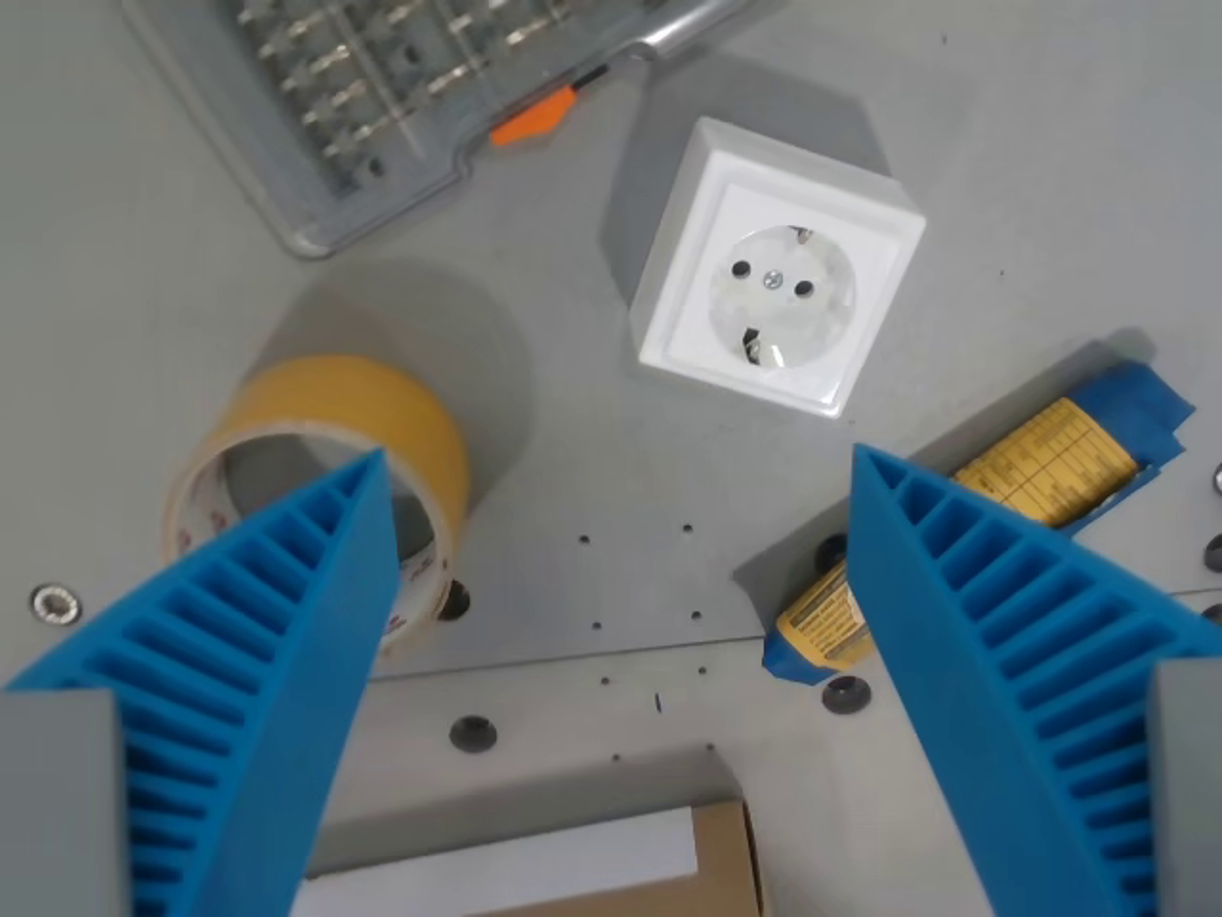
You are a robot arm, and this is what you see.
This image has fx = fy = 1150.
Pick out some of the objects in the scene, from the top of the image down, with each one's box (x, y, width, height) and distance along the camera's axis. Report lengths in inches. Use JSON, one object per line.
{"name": "screwdriver bit case", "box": [124, 0, 626, 258], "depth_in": 12.6}
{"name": "white power socket", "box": [630, 118, 296, 298], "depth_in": 12.8}
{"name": "yellow tape roll", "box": [162, 355, 308, 293], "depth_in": 13.3}
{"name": "blue and yellow tube", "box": [764, 361, 429, 323], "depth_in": 14.1}
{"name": "cardboard box", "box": [292, 802, 474, 115], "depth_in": 16.7}

